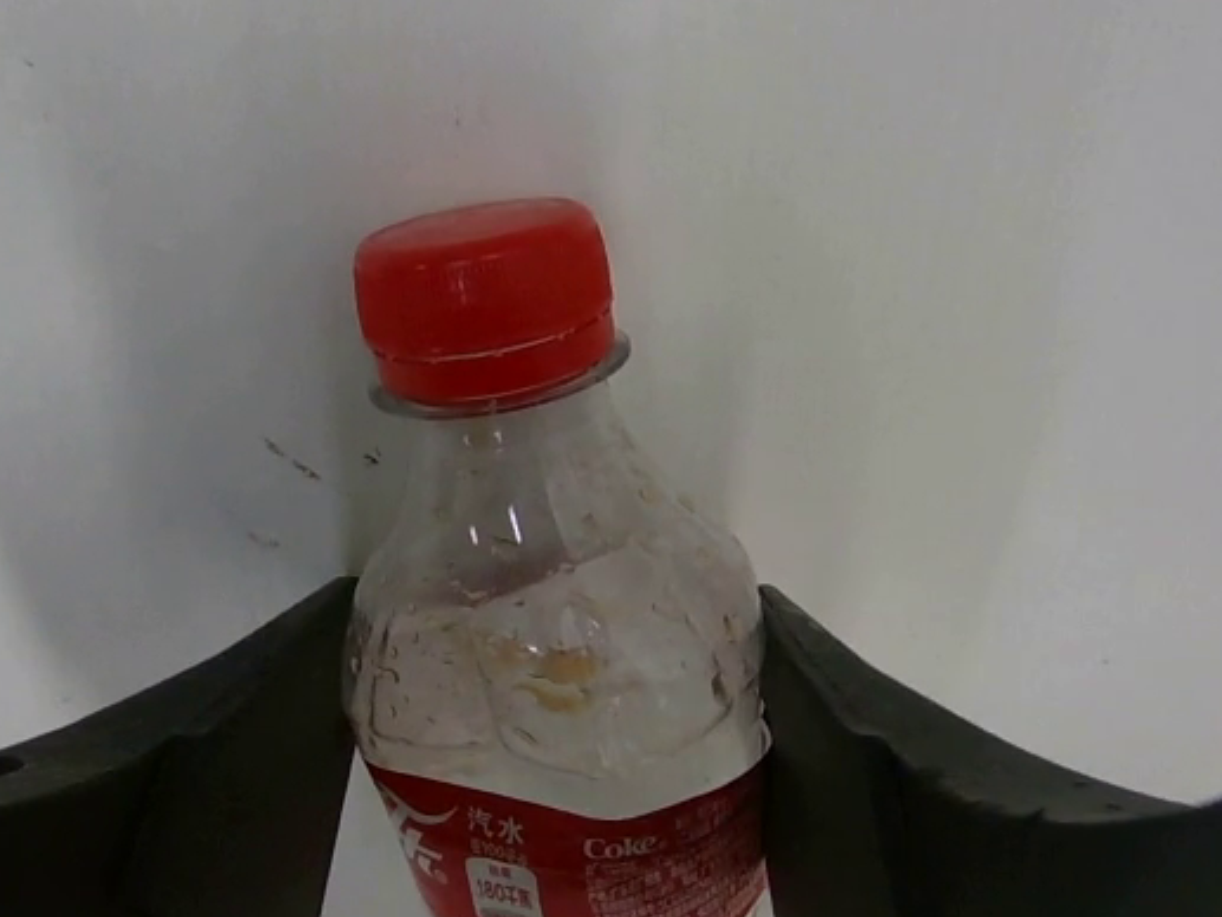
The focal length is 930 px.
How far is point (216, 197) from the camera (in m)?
0.112
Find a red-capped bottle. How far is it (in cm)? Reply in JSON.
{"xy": [554, 655], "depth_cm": 10.9}
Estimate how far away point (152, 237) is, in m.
0.113
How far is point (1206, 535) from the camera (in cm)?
19.7
